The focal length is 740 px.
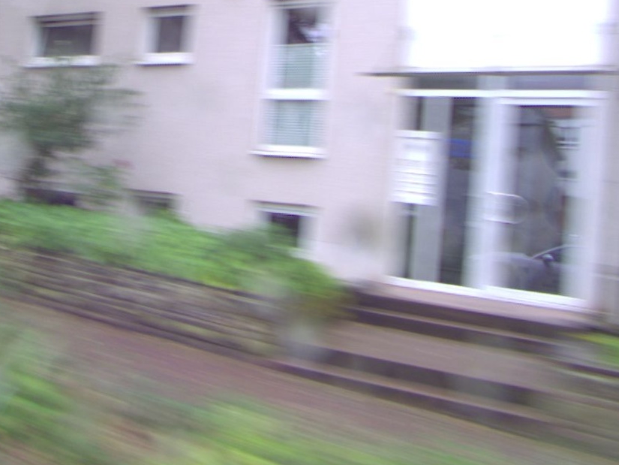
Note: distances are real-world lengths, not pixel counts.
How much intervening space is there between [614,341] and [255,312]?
10.2 feet

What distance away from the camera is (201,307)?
21.8 ft

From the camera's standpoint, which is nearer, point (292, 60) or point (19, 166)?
point (19, 166)

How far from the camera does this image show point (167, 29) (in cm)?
1089

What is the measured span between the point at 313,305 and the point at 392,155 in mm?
2946

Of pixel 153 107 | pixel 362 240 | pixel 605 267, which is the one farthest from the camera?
pixel 153 107

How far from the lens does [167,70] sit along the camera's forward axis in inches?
420

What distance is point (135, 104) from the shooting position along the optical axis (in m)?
10.8

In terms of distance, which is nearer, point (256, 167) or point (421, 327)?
point (421, 327)

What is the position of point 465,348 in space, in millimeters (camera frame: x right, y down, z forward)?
(1389, 1024, 7359)

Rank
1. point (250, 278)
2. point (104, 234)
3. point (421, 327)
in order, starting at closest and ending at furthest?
point (250, 278), point (104, 234), point (421, 327)

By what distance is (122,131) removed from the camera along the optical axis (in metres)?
9.19

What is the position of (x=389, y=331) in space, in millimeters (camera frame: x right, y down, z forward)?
(766, 949, 7859)

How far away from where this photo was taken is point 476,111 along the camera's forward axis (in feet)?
46.6

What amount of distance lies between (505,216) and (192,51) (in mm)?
4878

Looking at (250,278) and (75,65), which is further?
(75,65)

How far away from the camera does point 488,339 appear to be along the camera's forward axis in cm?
765

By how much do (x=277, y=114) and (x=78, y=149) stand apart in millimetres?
2748

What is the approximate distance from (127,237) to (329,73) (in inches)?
151

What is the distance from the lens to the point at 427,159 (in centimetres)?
939

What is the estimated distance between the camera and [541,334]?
7.81 m

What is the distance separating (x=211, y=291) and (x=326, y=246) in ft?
10.8

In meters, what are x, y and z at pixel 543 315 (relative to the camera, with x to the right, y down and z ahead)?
(2.41, 0.82, 8.57)
